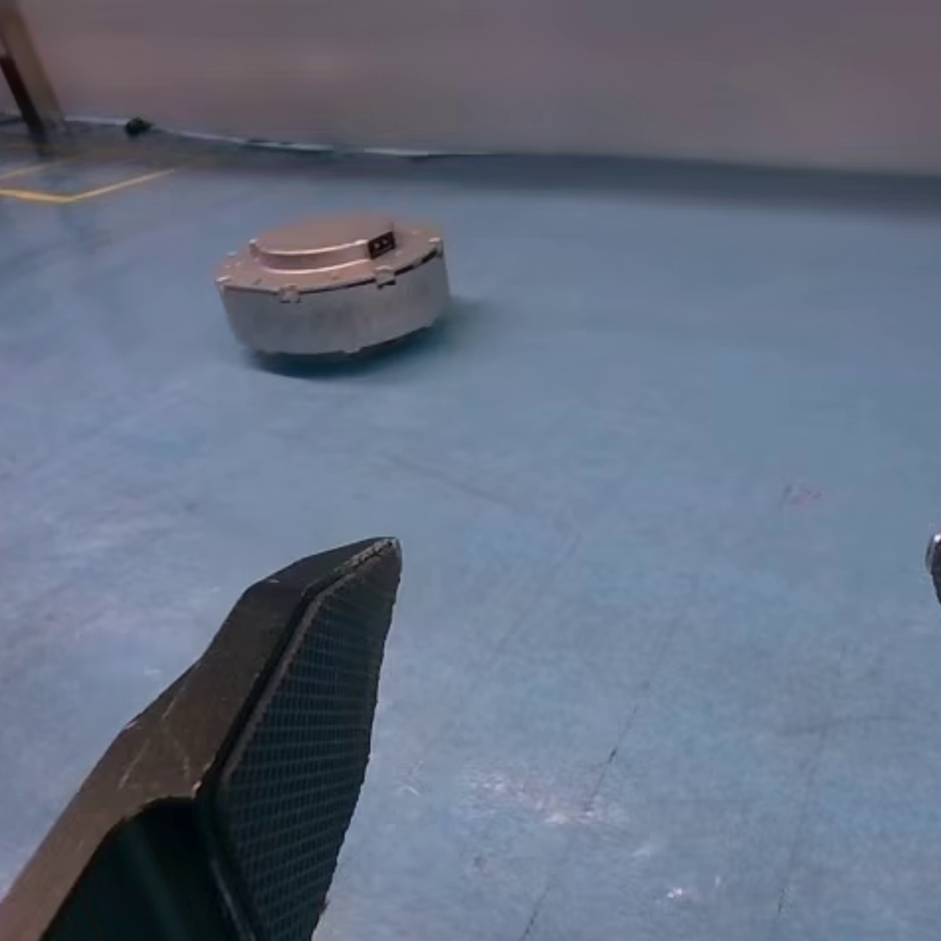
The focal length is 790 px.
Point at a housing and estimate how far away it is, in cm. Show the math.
Location: (333, 292)
Edges: (223, 302), (446, 269)
Size in pixels = √((446 − 223)² + (302 − 269)²) = 225 px
Real size ≈ 9.3 cm
Depth = focal length × real size / size in pixels = 790 × 9.3 / 225 = 32.7 cm
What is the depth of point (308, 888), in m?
0.073
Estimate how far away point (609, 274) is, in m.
0.409
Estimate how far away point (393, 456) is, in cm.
26.4
